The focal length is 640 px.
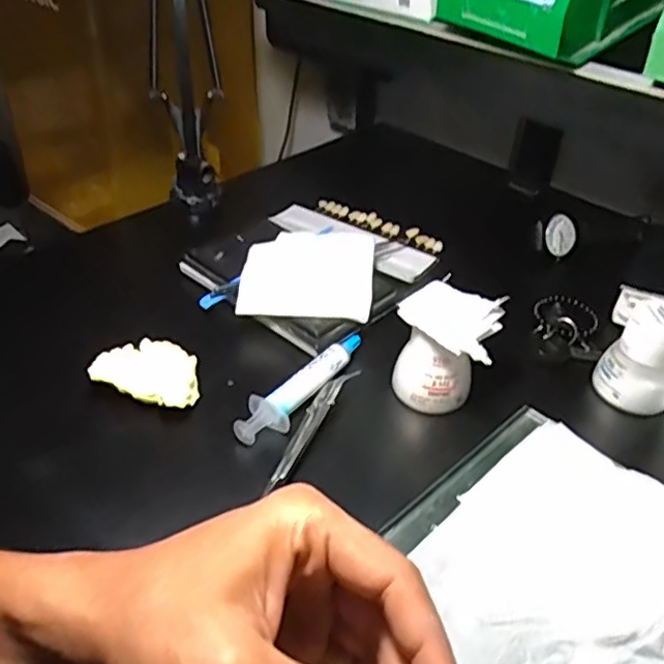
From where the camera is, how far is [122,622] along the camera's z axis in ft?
0.669

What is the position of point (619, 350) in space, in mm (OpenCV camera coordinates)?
(190, 12, 425)

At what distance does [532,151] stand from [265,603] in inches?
22.10

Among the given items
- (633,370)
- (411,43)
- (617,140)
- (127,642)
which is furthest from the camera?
(411,43)

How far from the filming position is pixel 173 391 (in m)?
0.388

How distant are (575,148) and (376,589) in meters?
0.565

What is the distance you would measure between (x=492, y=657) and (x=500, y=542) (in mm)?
59

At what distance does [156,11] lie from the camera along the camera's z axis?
0.491 meters

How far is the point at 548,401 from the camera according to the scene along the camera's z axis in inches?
17.83

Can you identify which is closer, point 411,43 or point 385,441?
point 385,441

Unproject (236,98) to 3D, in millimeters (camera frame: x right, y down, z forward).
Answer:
(-119, -290, 797)

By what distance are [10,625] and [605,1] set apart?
1.473 feet

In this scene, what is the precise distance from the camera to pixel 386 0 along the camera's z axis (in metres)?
0.484

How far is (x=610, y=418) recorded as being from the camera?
451 millimetres

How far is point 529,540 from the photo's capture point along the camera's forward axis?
1.074ft

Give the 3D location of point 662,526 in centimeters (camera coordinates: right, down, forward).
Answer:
(16.9, 10.0, 32.9)

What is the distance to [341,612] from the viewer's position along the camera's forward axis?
0.238 m

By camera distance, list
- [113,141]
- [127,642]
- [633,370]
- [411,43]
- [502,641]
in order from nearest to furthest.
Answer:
[127,642]
[502,641]
[633,370]
[411,43]
[113,141]

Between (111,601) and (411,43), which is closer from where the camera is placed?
(111,601)

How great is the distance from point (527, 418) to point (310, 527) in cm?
22.8

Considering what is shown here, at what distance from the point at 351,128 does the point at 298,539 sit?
633mm

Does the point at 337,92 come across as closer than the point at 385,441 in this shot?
No

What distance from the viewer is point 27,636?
8.44 inches
